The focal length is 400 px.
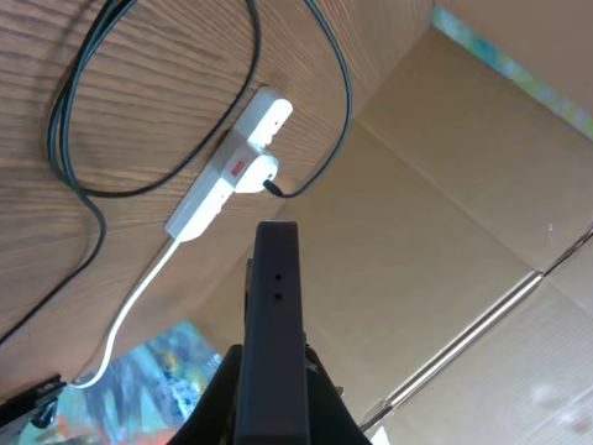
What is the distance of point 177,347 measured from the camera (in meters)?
0.962

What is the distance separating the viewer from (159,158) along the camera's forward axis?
36.5cm

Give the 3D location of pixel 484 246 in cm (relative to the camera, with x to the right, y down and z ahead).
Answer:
(33.7, 4.3, 73.4)

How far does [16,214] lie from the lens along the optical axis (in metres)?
0.272

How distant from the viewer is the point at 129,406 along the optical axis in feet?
3.240

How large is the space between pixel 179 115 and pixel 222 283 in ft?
2.013

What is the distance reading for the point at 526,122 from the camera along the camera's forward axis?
2.292ft

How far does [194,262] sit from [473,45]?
1.967ft

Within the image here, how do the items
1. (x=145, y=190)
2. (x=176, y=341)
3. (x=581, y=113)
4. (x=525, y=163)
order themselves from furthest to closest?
(x=176, y=341) > (x=525, y=163) > (x=581, y=113) > (x=145, y=190)

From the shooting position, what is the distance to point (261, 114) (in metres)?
0.418

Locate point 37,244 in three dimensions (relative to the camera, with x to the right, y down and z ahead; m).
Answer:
(-0.210, 0.018, 0.313)

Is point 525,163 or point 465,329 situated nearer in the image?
point 525,163

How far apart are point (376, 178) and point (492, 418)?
494 mm

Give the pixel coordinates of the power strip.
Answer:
[229,179]

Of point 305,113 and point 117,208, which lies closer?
point 117,208

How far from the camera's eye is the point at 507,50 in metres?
0.626

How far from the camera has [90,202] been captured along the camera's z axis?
1.053 ft

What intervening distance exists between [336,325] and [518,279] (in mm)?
346

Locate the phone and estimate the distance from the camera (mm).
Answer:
[276, 310], 87 mm
